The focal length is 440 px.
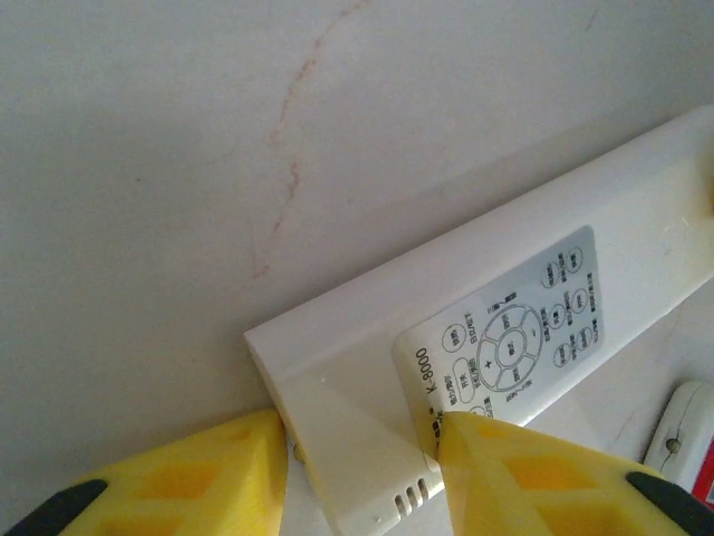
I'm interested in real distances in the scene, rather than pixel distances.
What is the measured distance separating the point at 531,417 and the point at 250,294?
0.074m

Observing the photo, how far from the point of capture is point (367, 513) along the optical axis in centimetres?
8.7

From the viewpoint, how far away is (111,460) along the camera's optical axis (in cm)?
7.8

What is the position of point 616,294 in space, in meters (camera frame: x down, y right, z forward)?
(0.007, 0.068, 0.114)

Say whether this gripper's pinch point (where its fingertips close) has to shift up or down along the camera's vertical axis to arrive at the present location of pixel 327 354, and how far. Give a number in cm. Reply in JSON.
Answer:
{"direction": "up", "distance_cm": 2.0}

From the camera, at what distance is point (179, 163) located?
0.245ft

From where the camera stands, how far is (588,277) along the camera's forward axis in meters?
0.107

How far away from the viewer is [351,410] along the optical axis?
0.080 m

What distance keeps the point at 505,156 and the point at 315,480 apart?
86 millimetres

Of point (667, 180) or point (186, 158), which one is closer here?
point (186, 158)

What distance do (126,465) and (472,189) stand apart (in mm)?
90

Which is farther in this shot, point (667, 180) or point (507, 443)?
point (667, 180)

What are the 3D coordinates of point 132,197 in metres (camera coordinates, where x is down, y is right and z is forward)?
(-0.012, -0.037, 0.072)

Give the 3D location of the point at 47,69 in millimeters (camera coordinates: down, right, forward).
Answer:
(-29, -46, 64)

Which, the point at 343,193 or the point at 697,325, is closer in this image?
the point at 343,193

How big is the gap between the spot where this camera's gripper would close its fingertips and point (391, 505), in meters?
0.015

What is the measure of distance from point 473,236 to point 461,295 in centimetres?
1.4

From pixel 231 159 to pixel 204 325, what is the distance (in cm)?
3.1

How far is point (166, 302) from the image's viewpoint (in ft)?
0.255

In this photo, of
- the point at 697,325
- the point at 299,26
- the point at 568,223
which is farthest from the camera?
the point at 697,325

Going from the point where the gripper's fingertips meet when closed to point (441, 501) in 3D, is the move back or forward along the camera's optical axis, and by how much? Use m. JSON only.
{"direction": "forward", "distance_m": 0.028}

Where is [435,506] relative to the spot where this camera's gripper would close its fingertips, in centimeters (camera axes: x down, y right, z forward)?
(3.1, 2.0, 2.7)

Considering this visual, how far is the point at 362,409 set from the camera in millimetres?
81

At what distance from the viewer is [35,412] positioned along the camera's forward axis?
0.071m

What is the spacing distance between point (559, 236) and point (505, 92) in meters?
0.037

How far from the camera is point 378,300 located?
8.1cm

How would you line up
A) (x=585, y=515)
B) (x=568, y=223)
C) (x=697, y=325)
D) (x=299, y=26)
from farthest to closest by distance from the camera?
(x=697, y=325), (x=568, y=223), (x=299, y=26), (x=585, y=515)
